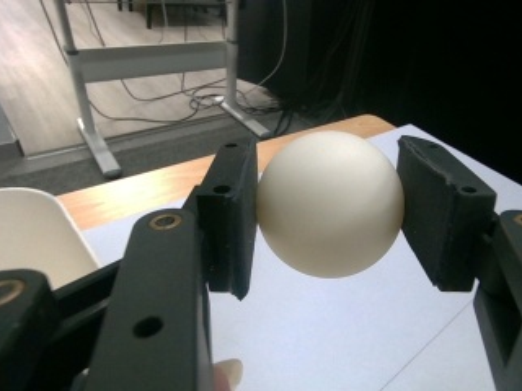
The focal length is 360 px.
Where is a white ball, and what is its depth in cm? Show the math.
Pixel: (330, 191)
Edge pixels: (278, 153), (381, 256)
Span in pixels = sqrt((381 - 278)^2 + (256 - 153)^2) = 146 px
True span ≈ 4.4 cm
Distance from the camera = focal length * true span / span in pixels = 360 * 4.4 / 146 = 10.8 cm
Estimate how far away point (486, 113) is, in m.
1.22
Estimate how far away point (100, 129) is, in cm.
181.6
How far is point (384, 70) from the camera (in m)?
1.59
